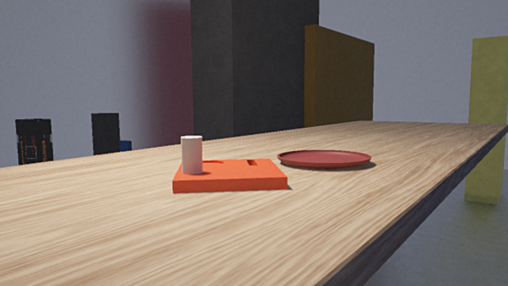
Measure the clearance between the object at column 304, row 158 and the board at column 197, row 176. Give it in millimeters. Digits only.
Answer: 21
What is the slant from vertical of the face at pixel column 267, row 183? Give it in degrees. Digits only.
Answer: 0
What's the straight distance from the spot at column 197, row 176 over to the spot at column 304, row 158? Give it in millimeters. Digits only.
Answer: 254
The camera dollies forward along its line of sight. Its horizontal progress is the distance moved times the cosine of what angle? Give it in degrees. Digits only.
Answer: 6
